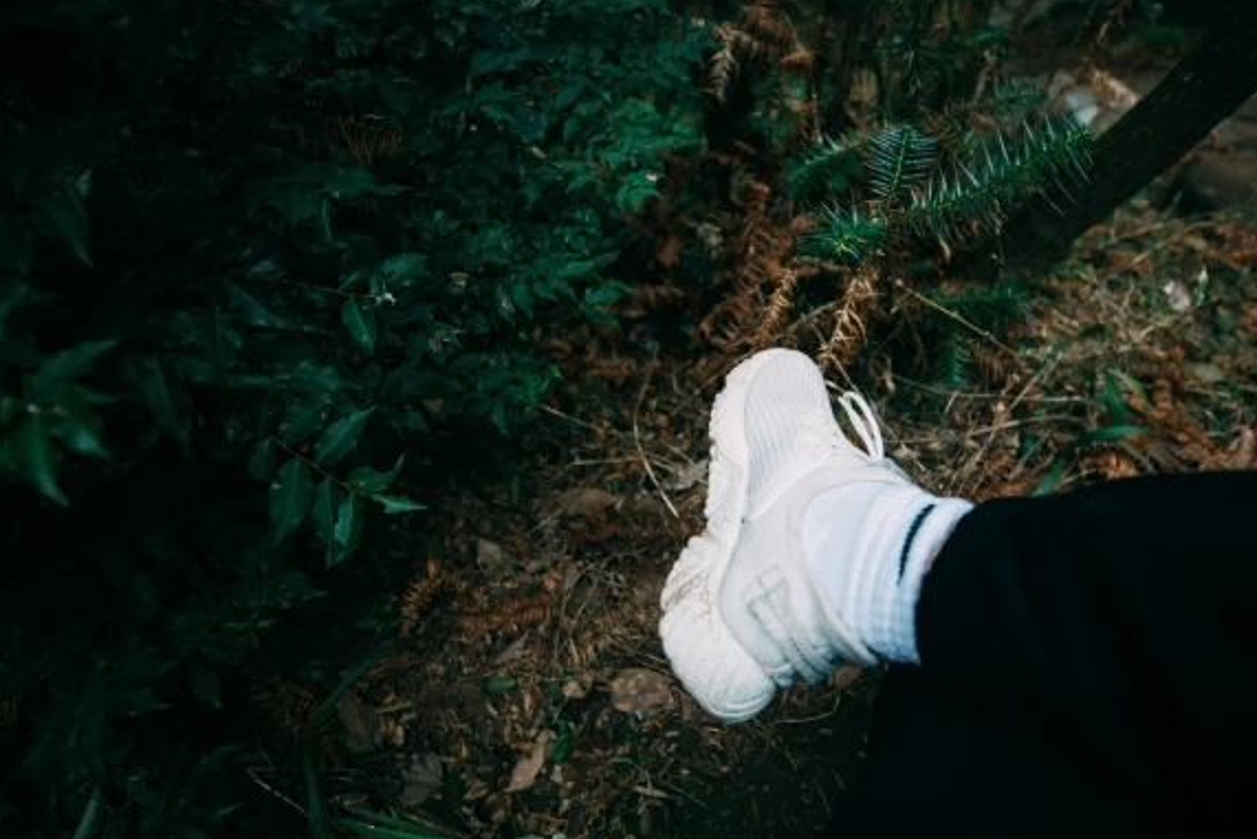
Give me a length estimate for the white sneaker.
~0.278m.

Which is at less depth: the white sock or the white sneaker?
The white sock.

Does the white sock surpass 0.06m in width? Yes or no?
Yes.

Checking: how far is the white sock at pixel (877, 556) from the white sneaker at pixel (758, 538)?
~0.121m.

